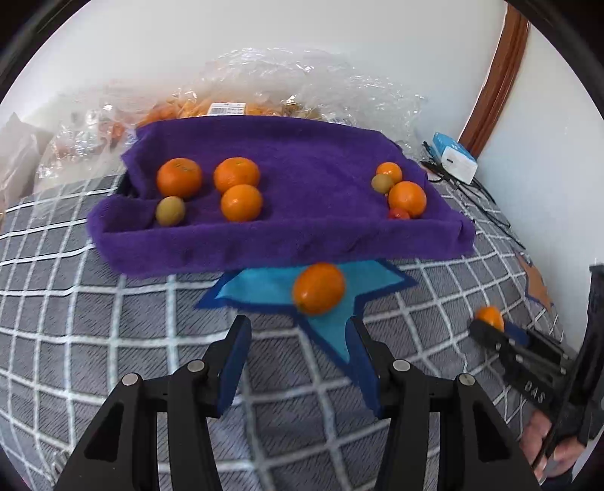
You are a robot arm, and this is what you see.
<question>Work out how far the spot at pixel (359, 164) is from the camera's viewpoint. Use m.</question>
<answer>0.286</answer>
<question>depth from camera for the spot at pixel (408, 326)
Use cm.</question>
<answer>15.9</answer>
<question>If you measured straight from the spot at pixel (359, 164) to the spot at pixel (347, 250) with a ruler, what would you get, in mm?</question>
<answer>175</answer>
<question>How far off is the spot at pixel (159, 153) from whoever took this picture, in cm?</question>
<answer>20.3</answer>
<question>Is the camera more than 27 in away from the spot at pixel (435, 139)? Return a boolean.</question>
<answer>False</answer>
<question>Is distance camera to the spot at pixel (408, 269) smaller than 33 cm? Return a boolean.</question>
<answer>True</answer>
